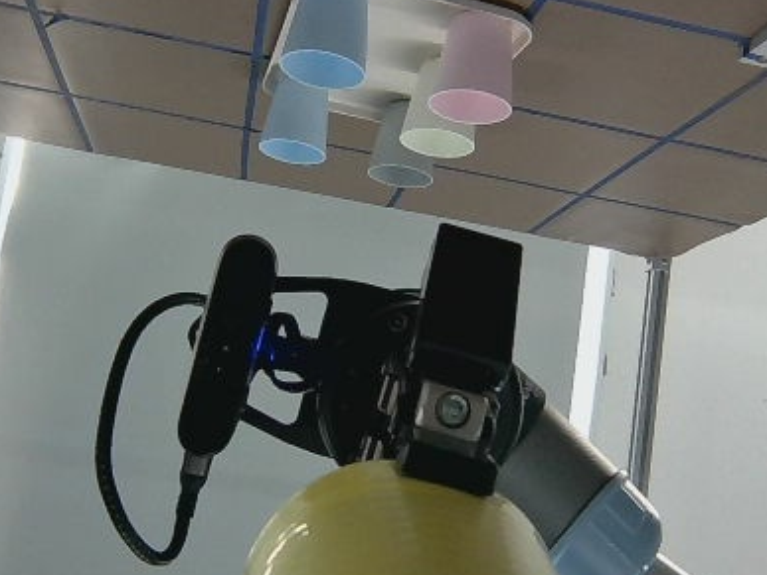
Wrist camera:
<question>Seen from the reverse side of a transparent slide of this photo, which side of the pink cup at pixel column 477, row 74 is the blue cup at pixel column 327, row 44 on: left or right?</question>
<answer>Right.</answer>
<question>Which way should a wrist camera swing, right or left, to re-center its view from the blue cup at pixel column 327, row 44 to the pink cup at pixel column 477, row 74?</question>
<answer>Right.</answer>
